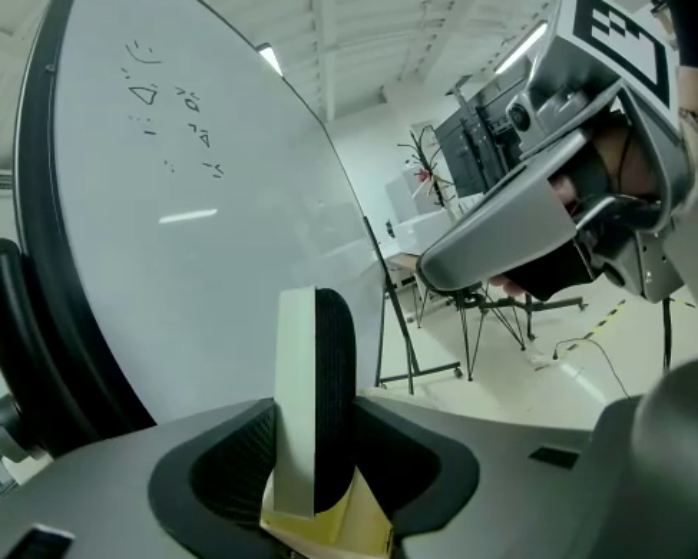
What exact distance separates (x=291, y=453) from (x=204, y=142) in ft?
0.766

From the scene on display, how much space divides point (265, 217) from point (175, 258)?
12.0 cm

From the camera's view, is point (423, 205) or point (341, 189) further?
point (423, 205)

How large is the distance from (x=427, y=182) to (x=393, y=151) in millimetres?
1401

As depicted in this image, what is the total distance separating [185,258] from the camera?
101 millimetres

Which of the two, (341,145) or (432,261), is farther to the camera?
(341,145)

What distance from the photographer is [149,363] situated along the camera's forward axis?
65 mm

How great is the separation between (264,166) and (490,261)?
25.5cm

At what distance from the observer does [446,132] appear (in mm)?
1718

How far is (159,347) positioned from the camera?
72mm

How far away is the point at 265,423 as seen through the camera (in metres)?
0.087

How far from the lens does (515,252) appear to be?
3.08 inches

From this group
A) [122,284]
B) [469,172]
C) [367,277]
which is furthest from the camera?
[469,172]

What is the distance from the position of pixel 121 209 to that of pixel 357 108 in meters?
3.880

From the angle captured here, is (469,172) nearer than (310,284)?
No

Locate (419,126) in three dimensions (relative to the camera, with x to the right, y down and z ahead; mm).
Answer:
(1100, -2258, 2850)

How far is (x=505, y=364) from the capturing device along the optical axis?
1.251m

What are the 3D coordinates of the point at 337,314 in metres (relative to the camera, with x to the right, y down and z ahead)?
(-0.006, 0.018, 0.111)

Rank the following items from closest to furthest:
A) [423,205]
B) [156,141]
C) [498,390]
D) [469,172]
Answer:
[156,141]
[498,390]
[469,172]
[423,205]

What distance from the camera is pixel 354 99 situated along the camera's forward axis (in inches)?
112.20

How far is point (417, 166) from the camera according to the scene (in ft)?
7.380

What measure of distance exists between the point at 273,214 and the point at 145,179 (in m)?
0.138

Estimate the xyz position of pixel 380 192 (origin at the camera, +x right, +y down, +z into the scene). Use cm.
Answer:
(48.1, -127.3, 309.6)
